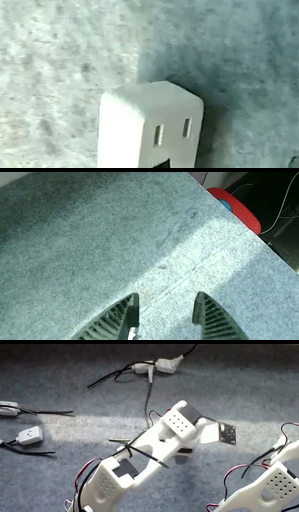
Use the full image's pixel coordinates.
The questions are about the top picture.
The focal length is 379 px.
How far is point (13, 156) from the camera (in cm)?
15.3
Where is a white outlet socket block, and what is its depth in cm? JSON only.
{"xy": [144, 138], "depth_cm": 11.6}
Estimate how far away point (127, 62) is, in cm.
13.3
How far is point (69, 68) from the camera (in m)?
0.135
